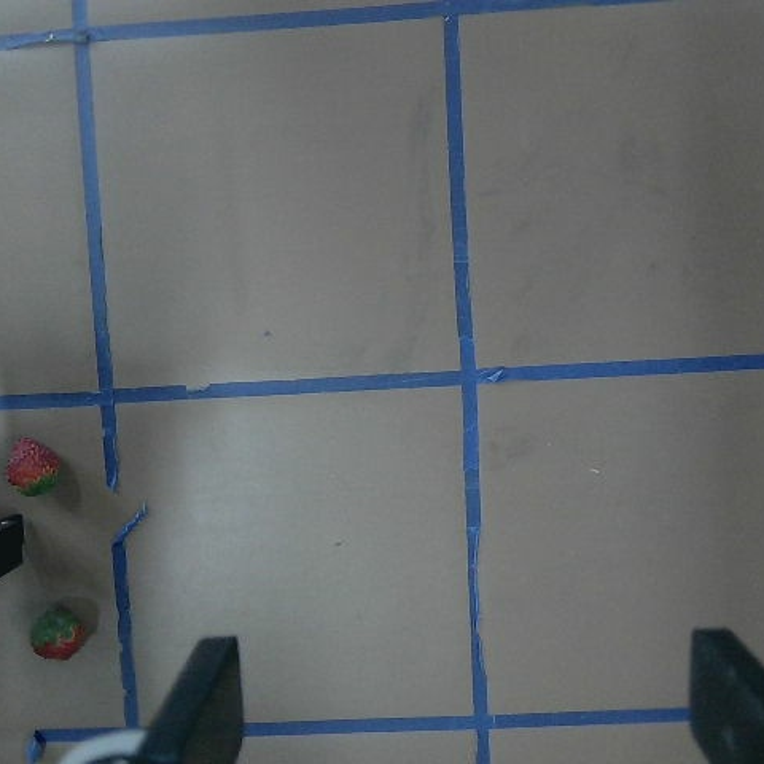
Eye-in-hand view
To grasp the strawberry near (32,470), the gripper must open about 33 mm.
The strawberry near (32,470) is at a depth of 488 mm.
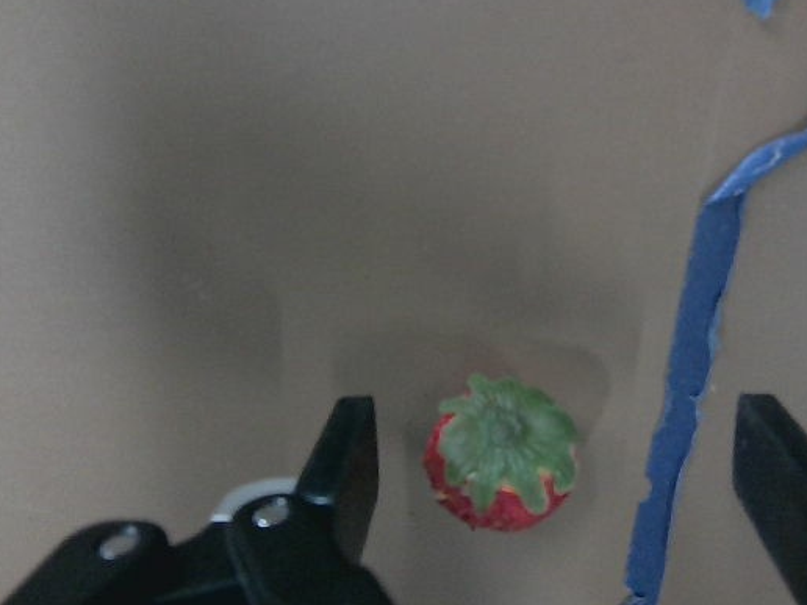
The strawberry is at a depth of 157 mm.
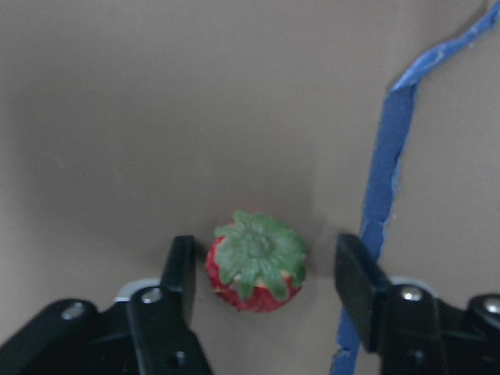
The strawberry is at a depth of 130 mm.
